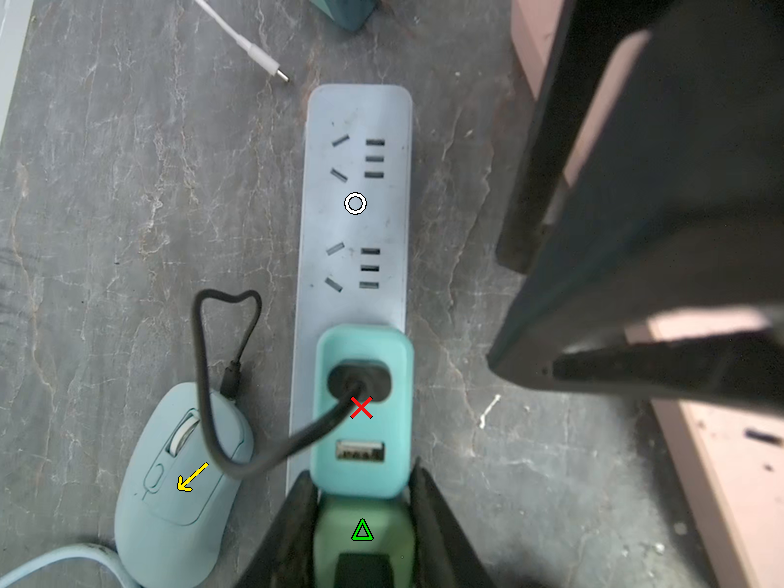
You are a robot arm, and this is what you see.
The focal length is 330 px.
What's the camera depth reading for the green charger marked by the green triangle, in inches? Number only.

2.8

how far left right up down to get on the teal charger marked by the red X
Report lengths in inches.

left by 0.0 and up by 1.3

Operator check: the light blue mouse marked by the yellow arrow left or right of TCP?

left

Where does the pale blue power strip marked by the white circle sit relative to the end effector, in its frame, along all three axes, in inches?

left by 0.1, up by 2.4 and forward by 2.6

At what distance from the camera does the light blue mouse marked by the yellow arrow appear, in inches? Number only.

6.2

